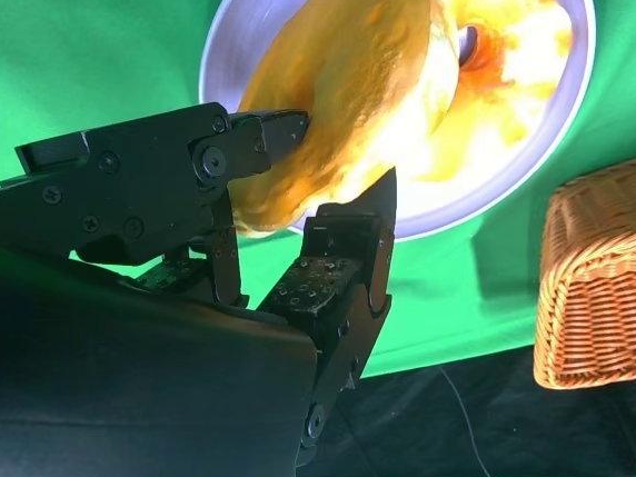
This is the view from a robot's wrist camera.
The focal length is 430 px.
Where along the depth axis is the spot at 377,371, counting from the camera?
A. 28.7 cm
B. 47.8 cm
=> B. 47.8 cm
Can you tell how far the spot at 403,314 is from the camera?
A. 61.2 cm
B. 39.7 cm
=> B. 39.7 cm
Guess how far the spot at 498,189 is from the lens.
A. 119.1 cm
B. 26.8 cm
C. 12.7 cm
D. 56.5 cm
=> B. 26.8 cm
